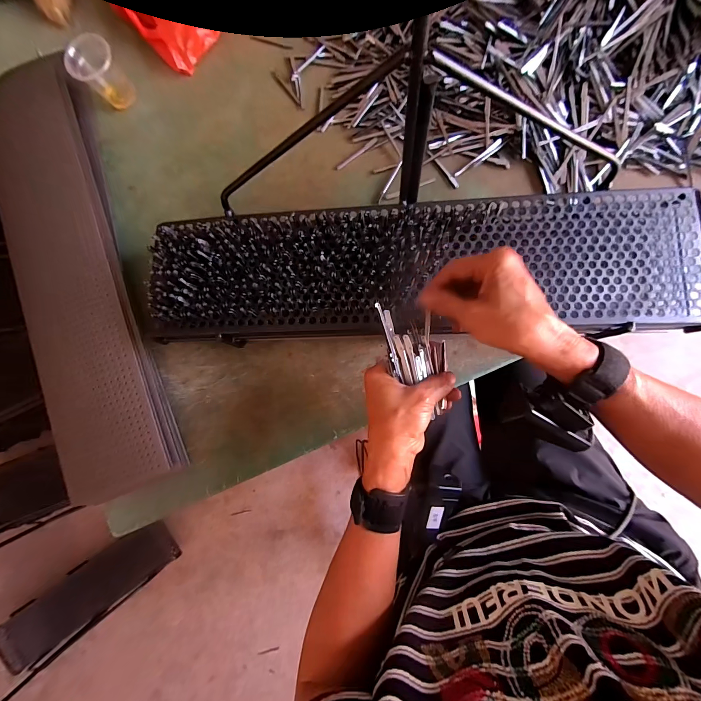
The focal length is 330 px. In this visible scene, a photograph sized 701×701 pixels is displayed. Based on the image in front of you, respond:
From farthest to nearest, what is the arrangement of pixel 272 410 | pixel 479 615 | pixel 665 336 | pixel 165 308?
pixel 665 336 > pixel 272 410 > pixel 165 308 > pixel 479 615

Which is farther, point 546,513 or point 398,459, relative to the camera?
point 546,513

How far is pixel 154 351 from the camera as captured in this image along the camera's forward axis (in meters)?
0.448

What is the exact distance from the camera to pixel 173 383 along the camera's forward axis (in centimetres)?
44.9

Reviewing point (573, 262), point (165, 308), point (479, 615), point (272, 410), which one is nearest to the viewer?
point (479, 615)

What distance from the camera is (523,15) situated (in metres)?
0.391

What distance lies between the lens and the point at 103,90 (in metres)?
0.491

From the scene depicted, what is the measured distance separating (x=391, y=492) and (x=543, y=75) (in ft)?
1.653

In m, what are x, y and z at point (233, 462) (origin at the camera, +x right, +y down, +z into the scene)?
(-0.151, 0.144, 0.418)

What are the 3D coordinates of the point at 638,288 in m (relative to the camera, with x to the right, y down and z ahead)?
(0.296, -0.064, 0.334)

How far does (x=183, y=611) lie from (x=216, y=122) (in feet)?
4.167

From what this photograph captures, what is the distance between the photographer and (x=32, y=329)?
46.0 cm

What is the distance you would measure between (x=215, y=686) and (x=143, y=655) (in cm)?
24.4

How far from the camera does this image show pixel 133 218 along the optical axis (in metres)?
0.481

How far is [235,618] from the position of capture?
3.133ft

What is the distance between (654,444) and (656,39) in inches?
17.53

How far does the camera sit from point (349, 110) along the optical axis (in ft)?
1.511

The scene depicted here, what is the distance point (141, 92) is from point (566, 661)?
32.26 inches

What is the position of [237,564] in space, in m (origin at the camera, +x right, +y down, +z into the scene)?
(-0.343, 0.651, 0.988)

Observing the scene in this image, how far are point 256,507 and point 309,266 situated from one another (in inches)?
35.25

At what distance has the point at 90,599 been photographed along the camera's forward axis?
947mm

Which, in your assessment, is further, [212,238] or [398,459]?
[212,238]

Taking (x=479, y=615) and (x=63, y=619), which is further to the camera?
(x=63, y=619)
